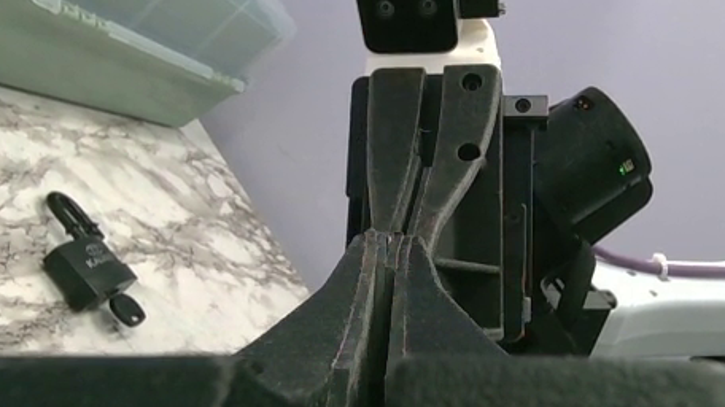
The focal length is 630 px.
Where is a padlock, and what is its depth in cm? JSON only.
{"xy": [83, 269], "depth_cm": 44.8}
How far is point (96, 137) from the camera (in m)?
0.640
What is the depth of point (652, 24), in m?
0.832
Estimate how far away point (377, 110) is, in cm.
23.1
